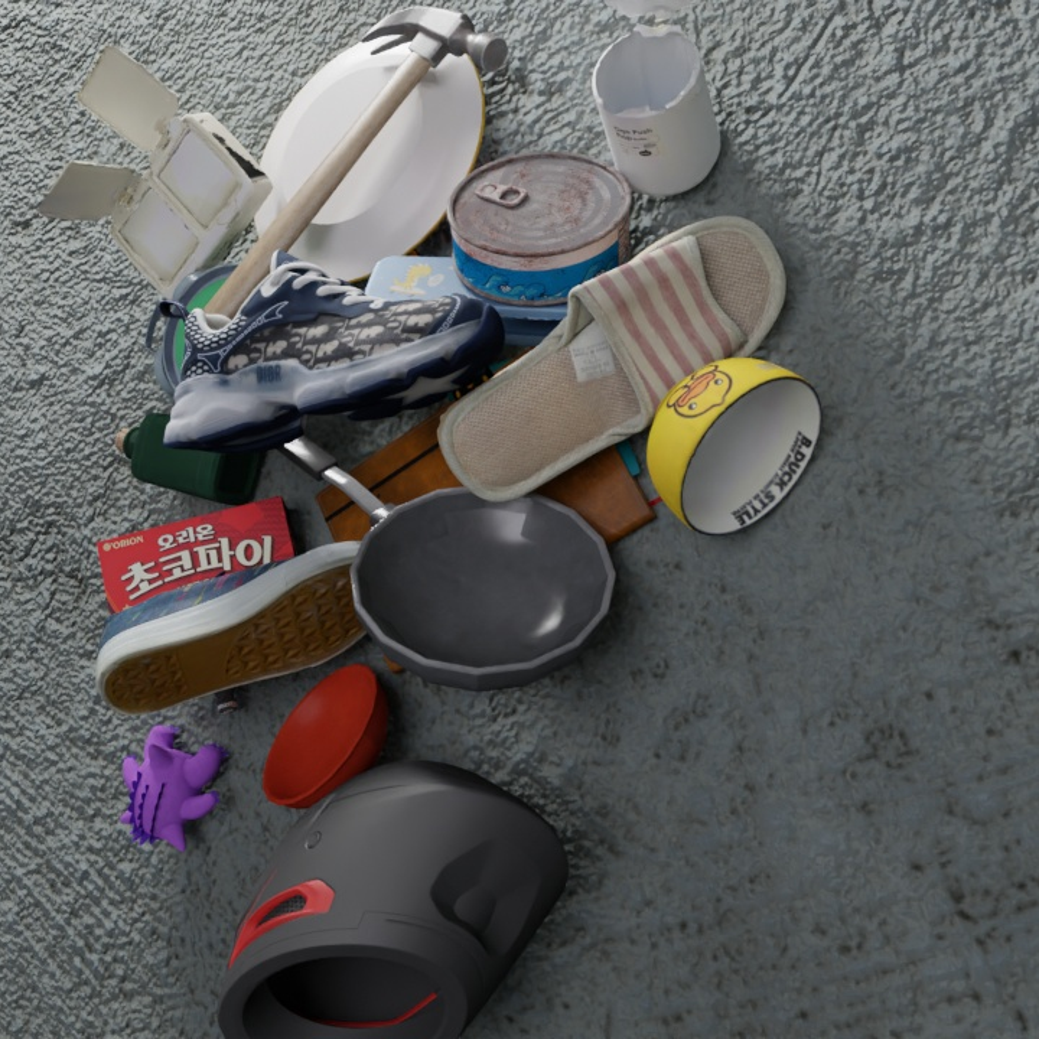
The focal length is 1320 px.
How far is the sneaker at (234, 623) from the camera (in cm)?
99.9
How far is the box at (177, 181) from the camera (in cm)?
111.5
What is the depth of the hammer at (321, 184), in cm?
103.8
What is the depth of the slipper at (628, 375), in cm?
89.0
